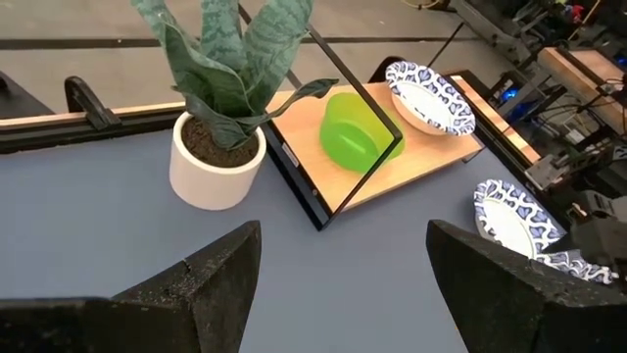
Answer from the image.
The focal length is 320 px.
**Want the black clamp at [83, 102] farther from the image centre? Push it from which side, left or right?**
Right

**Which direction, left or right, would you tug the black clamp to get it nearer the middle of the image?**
Right

